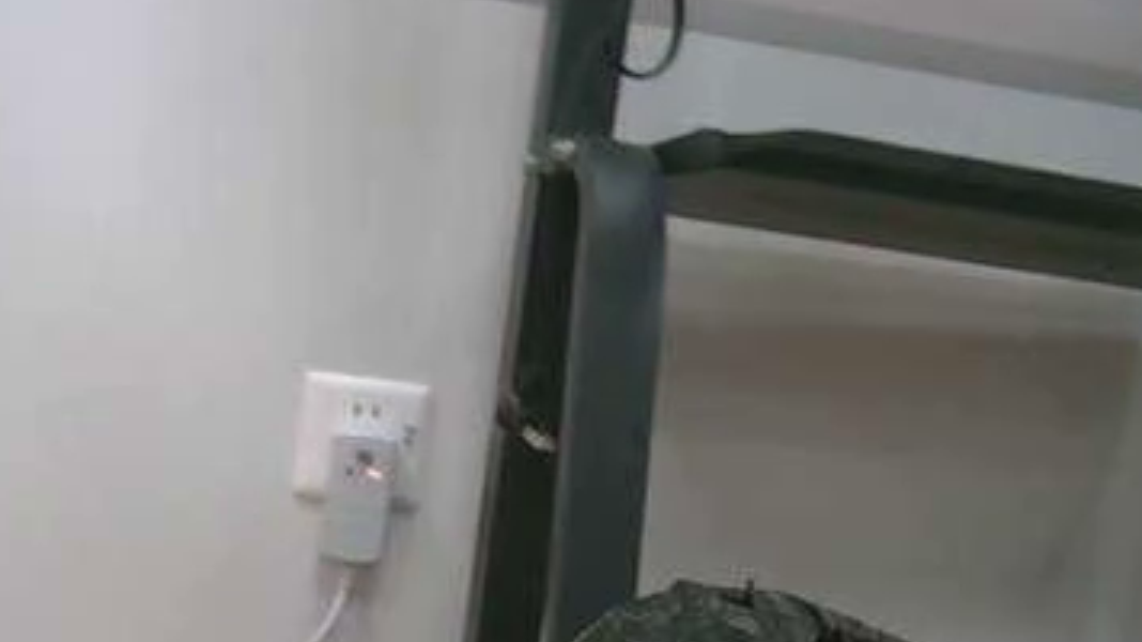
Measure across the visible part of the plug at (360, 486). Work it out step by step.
Actual size ≈ 8.6 cm
Edge pixels: (349, 564), (367, 437)
Size in the image = √((367 - 349)² + (564 - 437)²) = 128 px
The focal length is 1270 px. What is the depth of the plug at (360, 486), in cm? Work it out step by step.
Distance = focal length · actual size / size in the image = 1270 · 8.6 / 128 = 85.3 cm
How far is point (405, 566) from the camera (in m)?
0.89
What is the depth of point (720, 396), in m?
0.90
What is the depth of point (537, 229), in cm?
71.9
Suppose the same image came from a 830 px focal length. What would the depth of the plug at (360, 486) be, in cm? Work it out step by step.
Distance = focal length · actual size / size in the image = 830 · 8.6 / 128 = 55.8 cm
